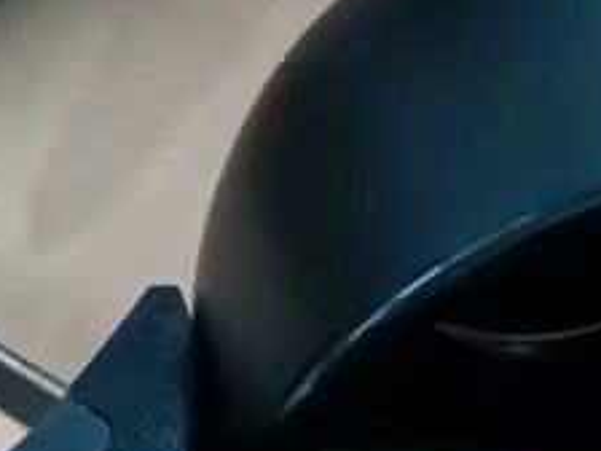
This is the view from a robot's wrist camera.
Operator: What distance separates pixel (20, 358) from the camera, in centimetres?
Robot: 24.3 centimetres
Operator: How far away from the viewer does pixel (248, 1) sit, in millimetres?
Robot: 241 millimetres
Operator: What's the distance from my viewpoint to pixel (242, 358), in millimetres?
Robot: 82 millimetres
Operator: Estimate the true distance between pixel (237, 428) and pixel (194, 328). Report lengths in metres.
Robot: 0.016 metres
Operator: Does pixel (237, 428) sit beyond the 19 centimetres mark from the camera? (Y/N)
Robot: N
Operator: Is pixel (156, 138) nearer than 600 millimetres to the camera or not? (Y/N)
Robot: Y
